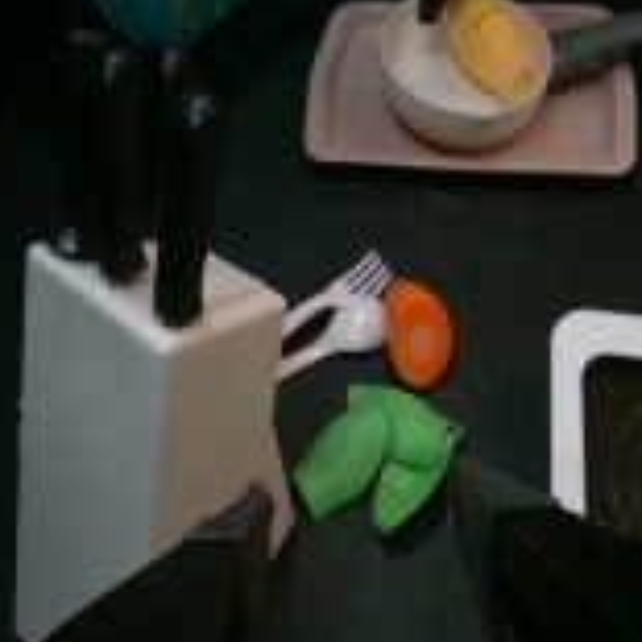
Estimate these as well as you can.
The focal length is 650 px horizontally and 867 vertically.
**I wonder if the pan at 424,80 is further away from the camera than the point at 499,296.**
Yep.

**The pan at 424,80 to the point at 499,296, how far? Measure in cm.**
14.4 centimetres.

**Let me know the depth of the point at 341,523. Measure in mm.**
339 millimetres.

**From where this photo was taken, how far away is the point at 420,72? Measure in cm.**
48.4 centimetres.

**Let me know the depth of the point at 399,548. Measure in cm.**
33.0 centimetres.

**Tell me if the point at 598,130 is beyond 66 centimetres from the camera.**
Nope.

